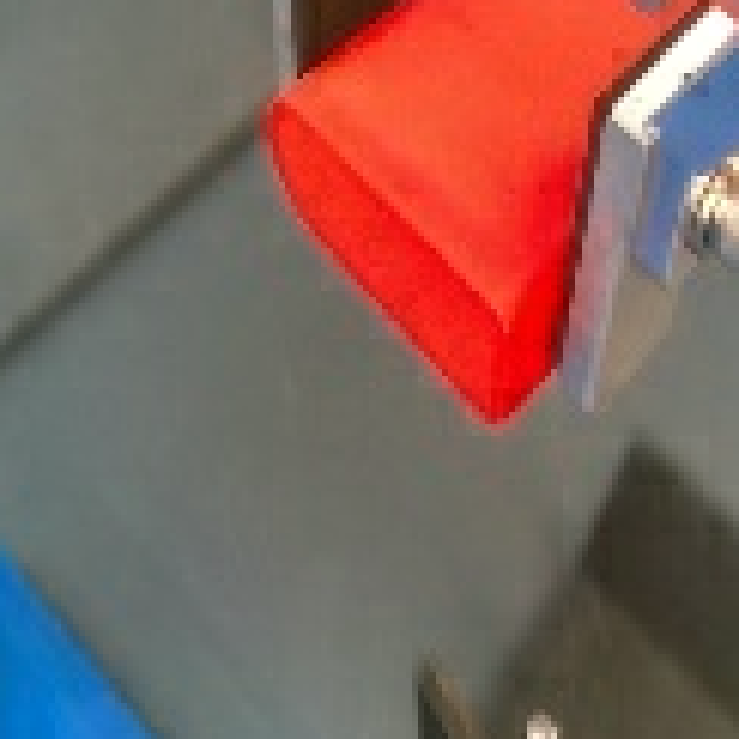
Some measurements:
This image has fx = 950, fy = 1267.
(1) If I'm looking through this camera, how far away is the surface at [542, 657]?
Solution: Around 30 centimetres
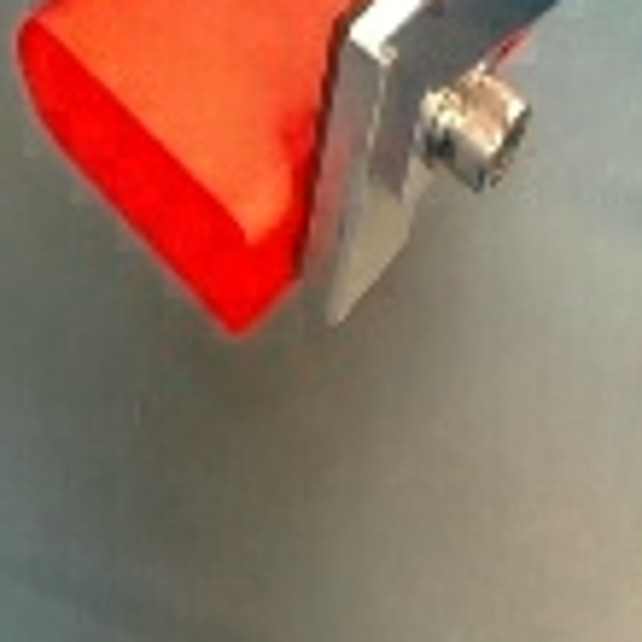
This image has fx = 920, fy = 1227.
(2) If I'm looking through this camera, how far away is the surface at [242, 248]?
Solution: Around 14 centimetres
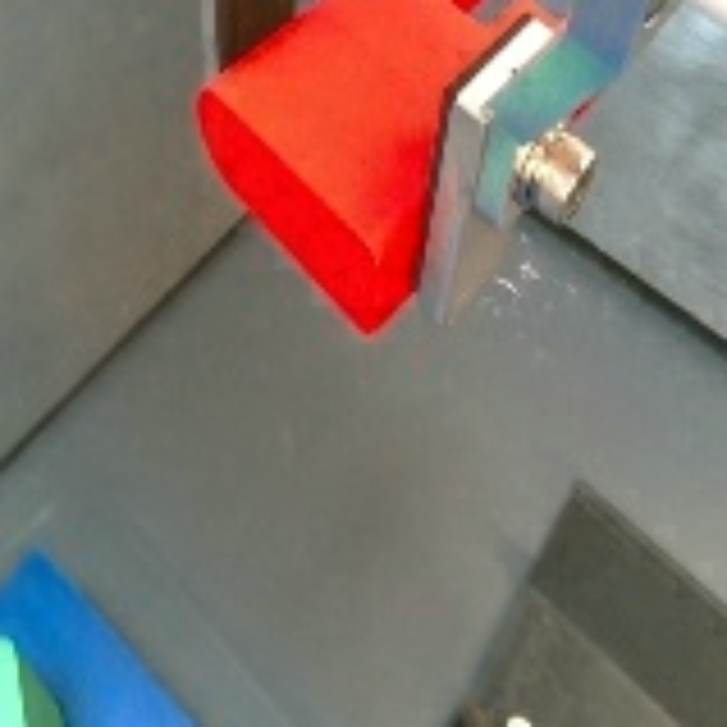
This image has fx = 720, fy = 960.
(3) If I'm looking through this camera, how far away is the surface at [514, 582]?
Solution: Around 33 centimetres
